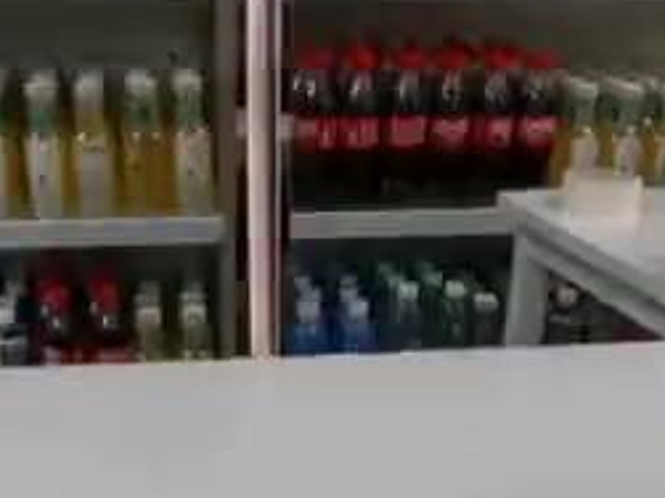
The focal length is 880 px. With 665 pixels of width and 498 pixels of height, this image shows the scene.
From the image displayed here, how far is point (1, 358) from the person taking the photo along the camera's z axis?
1301mm

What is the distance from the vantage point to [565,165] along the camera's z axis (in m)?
1.453

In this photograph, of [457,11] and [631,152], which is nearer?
[631,152]

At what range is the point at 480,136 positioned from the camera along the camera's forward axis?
1.406 meters

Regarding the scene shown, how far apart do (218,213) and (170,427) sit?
85.8cm

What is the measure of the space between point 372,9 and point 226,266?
0.586 m

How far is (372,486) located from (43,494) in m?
0.168

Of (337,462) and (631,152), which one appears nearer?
(337,462)

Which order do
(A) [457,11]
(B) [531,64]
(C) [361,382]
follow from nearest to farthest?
(C) [361,382] → (B) [531,64] → (A) [457,11]

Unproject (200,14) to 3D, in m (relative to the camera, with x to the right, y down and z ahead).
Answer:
(-0.241, -0.416, 1.626)

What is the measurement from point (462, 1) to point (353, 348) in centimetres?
67.8

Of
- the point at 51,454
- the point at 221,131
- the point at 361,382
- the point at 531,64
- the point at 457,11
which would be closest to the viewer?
the point at 51,454

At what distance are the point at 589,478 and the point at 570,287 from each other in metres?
1.080

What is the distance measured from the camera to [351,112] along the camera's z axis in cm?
137.2

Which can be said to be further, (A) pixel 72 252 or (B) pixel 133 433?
(A) pixel 72 252

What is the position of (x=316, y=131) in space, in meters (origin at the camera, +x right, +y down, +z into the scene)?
(-0.026, -0.173, 1.350)

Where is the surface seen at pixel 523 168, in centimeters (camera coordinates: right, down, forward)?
(30.3, -12.5, 145.1)

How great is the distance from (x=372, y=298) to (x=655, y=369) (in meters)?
0.904

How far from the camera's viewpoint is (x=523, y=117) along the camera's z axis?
1424mm

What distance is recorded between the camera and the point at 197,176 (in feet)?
4.345

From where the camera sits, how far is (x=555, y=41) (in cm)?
174.4

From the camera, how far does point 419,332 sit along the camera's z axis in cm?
143.8

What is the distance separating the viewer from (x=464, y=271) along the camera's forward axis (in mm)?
1586
